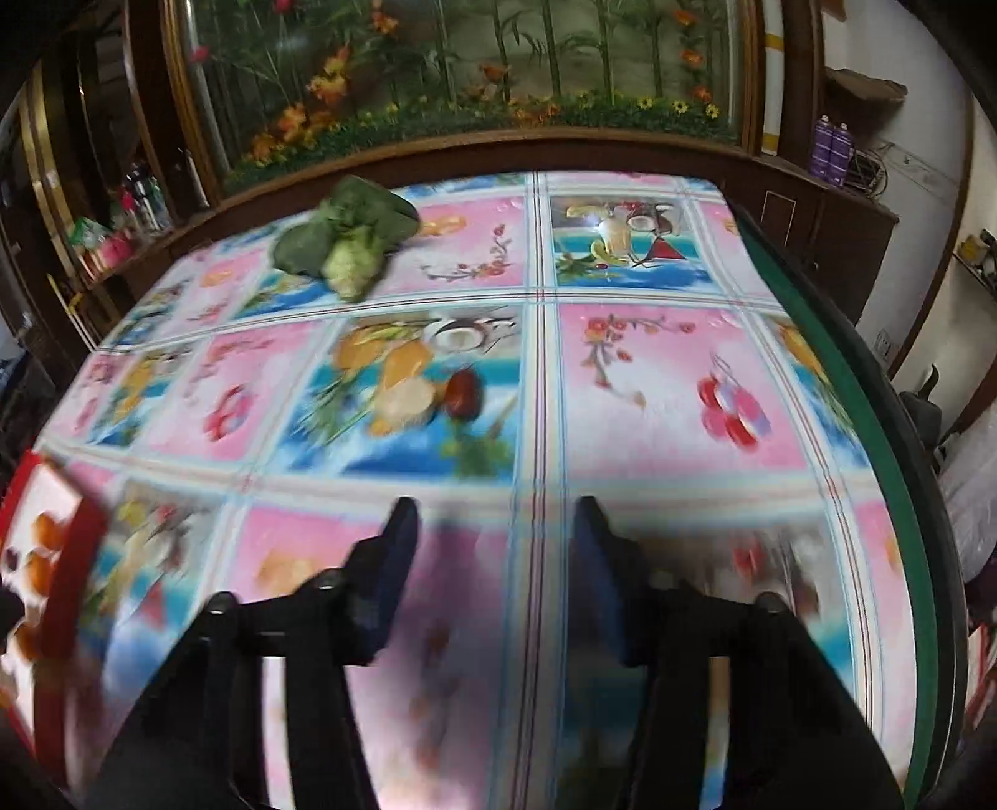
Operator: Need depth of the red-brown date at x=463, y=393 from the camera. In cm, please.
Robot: The depth is 17 centimeters.
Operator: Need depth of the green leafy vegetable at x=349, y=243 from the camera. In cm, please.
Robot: The depth is 24 centimeters.
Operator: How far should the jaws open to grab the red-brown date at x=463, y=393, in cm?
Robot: Maybe 2 centimeters.
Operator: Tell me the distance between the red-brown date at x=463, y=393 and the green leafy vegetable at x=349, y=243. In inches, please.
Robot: roughly 6 inches
